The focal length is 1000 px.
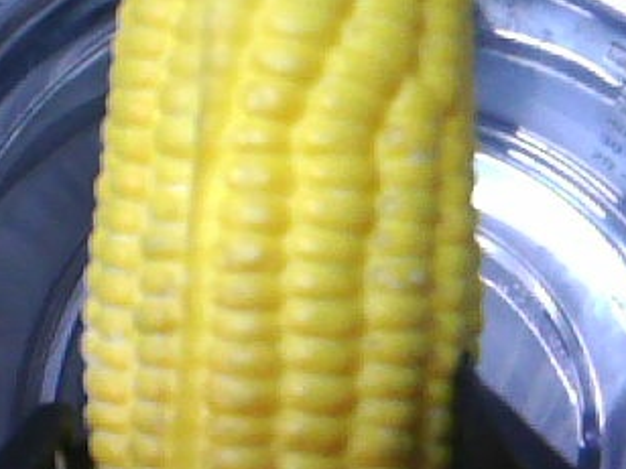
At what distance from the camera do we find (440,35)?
0.108 metres

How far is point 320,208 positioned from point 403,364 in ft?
0.060

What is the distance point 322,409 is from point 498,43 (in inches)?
8.02

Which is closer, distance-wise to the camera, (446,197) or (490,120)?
(446,197)

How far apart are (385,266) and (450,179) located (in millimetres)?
13

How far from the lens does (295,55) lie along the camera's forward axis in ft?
0.328

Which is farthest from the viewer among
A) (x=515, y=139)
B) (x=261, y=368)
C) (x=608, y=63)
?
(x=515, y=139)

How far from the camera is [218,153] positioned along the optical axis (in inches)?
3.93

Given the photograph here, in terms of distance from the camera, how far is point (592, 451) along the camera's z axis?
11.42 inches

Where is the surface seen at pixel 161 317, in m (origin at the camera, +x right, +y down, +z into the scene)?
(-0.015, 0.008, 0.100)

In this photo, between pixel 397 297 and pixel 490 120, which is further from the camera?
pixel 490 120

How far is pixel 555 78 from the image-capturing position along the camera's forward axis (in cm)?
28.1

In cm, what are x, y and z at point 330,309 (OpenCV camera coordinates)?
(0.2, 0.7, 10.0)

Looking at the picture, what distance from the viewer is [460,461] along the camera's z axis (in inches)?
3.89

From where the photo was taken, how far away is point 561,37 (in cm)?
27.2

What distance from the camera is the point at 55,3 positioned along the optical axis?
254mm

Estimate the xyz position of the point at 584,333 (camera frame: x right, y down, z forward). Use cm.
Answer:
(7.9, 2.9, 30.0)

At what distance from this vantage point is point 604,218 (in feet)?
0.971

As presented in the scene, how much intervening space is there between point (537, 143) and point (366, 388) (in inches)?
8.29

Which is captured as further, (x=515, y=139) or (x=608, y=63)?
(x=515, y=139)

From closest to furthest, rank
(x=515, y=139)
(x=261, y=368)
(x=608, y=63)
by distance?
(x=261, y=368)
(x=608, y=63)
(x=515, y=139)

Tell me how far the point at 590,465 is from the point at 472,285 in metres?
0.196

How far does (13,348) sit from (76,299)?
0.086ft
